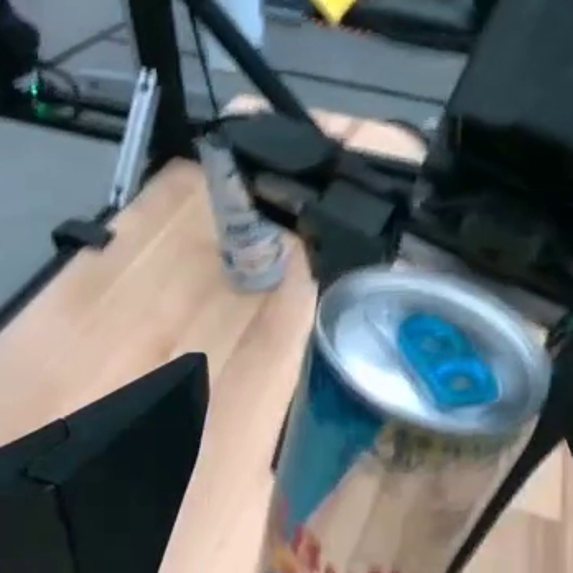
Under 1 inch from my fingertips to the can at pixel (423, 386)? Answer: Yep
